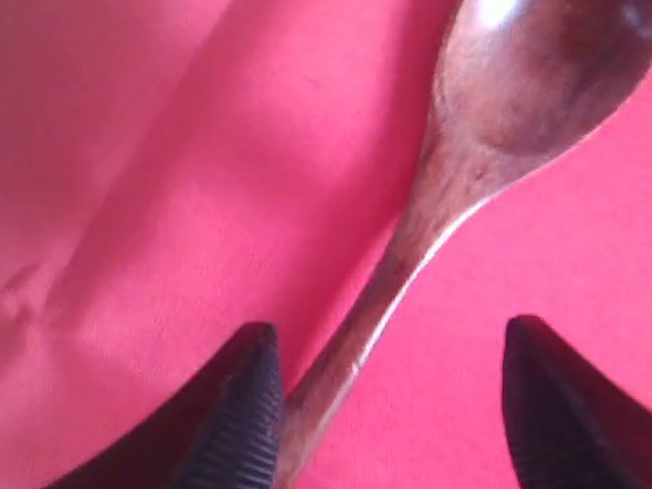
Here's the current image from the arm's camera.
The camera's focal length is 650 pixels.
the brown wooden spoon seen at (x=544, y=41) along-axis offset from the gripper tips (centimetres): 3.9
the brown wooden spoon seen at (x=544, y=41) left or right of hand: right
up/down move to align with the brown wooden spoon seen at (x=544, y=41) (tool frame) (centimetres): up by 5.4
